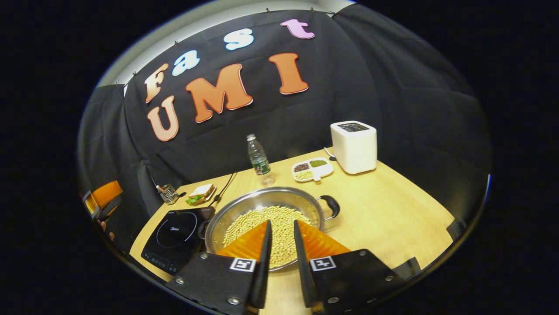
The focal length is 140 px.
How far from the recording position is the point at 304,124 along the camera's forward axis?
2.340ft

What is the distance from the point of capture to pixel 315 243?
9.4 cm

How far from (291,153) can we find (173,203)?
723 mm

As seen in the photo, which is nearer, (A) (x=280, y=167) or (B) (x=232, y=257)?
(B) (x=232, y=257)

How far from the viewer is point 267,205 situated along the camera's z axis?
0.358m

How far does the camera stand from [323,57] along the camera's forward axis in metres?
0.546

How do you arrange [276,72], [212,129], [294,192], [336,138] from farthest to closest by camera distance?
[212,129]
[276,72]
[336,138]
[294,192]

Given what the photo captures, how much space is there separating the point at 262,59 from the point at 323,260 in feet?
2.789

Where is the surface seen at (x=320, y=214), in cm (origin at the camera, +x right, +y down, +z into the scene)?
(7.3, 11.0, 23.1)

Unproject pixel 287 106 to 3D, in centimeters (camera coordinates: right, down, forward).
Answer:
(3.4, -31.9, 67.2)

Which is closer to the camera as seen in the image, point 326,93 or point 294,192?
point 294,192

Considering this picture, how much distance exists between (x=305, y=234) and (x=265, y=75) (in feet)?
2.490

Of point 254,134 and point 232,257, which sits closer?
point 232,257

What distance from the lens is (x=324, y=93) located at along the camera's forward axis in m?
0.639

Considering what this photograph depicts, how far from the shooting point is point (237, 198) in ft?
1.134

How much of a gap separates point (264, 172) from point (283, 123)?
349mm

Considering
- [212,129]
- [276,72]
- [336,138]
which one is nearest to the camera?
[336,138]

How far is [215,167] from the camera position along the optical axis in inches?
31.37

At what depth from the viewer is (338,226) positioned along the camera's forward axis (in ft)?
0.859

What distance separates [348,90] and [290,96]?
0.335 m

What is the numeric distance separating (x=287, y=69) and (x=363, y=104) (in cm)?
48.3

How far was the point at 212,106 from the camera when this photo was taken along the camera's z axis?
0.644 meters

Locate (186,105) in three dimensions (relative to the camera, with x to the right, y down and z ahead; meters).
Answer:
(-0.553, -0.364, 0.616)
